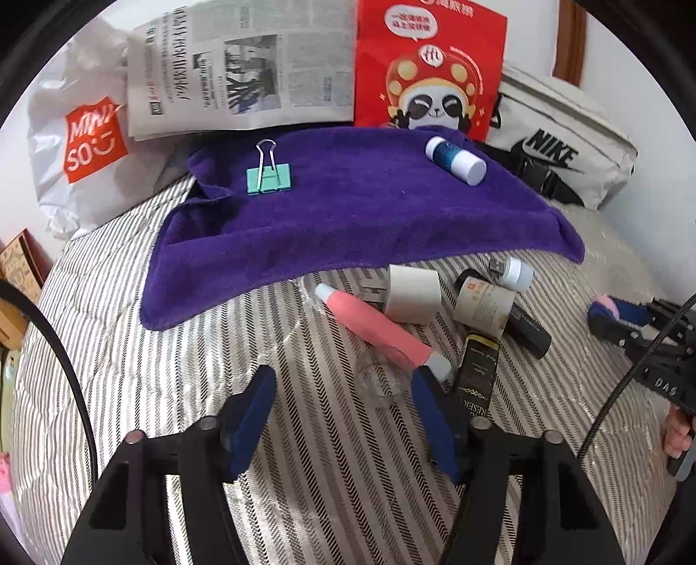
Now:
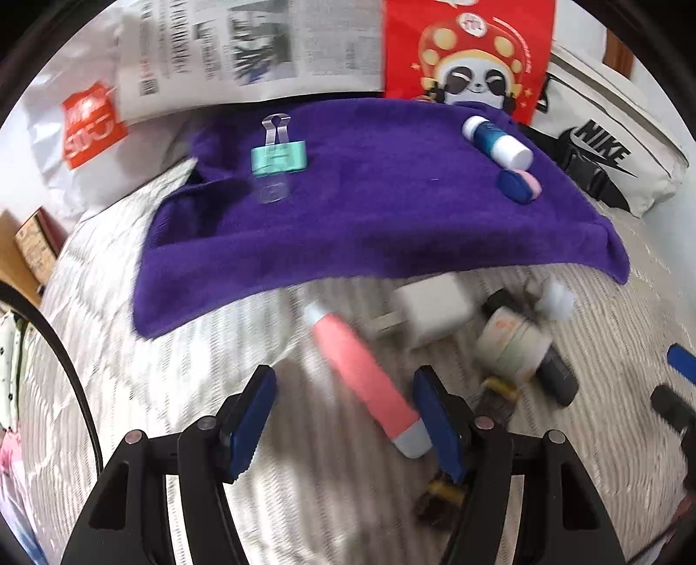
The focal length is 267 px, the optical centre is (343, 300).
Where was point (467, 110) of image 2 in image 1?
[428, 132]
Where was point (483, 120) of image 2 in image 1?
[442, 140]
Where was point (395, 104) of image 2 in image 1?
[365, 131]
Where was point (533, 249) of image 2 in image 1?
[493, 237]
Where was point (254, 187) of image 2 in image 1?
[250, 202]
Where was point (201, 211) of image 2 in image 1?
[206, 220]
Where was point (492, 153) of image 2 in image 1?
[451, 167]
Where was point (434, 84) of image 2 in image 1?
[398, 111]
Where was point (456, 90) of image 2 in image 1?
[417, 116]
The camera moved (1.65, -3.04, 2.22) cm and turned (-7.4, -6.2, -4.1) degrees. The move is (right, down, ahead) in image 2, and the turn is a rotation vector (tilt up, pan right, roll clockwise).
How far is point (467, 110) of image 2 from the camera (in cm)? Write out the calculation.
In image 1: (428, 132)
Lens distortion: too large to triangulate
Depth by eye: about 22.7 cm
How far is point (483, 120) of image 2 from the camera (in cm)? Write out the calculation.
In image 1: (442, 140)
Lens distortion: too large to triangulate
Depth by eye: about 20.8 cm
